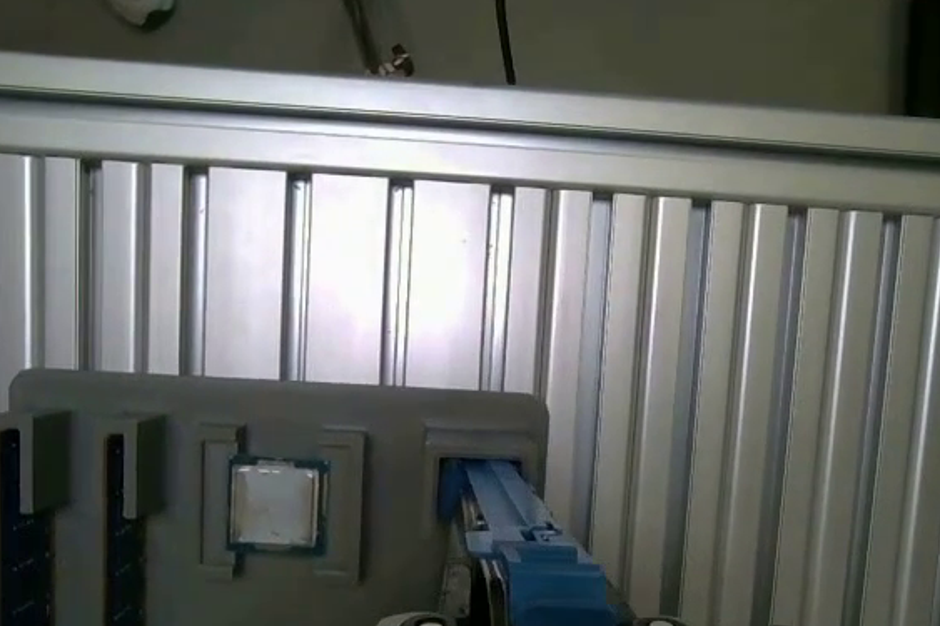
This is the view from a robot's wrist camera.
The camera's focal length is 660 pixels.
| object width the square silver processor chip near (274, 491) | 3 centimeters |
